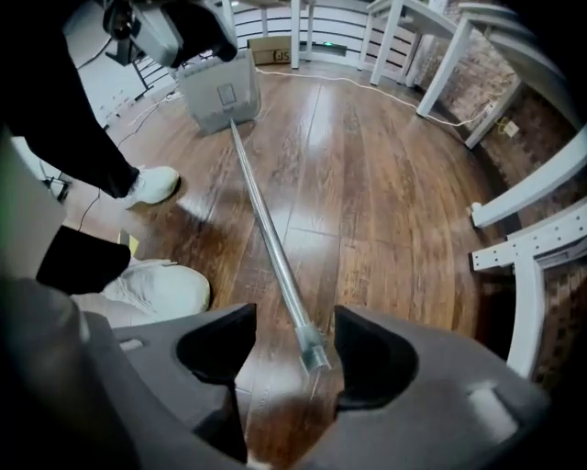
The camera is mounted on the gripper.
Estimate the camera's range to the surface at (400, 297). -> 21.7 centimeters
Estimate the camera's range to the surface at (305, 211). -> 26.8 centimeters
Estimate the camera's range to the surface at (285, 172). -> 30.0 centimeters
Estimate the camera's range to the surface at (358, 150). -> 33.4 centimeters
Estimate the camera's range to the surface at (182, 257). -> 23.6 centimeters
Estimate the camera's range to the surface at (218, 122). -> 34.6 centimeters
